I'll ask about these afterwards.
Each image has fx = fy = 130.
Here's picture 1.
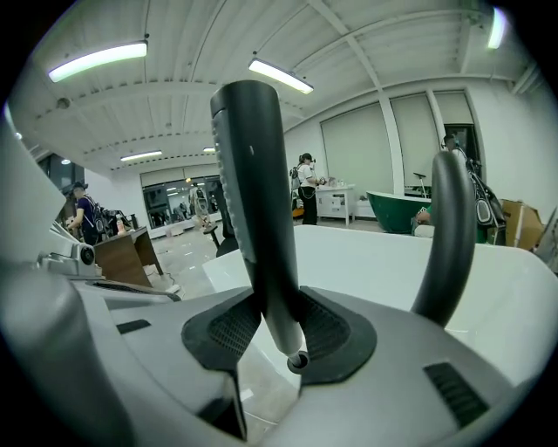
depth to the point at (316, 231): 87 centimeters
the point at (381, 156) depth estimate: 220 centimeters
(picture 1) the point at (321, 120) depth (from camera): 284 centimeters
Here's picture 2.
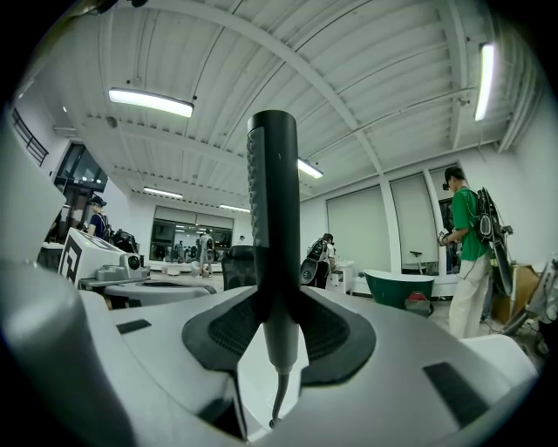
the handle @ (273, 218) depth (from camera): 7 centimeters
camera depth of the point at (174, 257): 418 centimeters
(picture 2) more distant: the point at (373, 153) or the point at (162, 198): The point at (162, 198)
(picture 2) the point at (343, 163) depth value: 261 centimeters
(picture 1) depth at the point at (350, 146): 262 centimeters
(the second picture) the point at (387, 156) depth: 214 centimeters
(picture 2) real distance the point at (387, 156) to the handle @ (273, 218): 332 centimeters
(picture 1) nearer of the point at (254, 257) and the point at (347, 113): The point at (254, 257)
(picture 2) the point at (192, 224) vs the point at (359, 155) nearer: The point at (359, 155)
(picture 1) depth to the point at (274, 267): 7 centimeters
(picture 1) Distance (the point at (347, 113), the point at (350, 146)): 80 centimeters
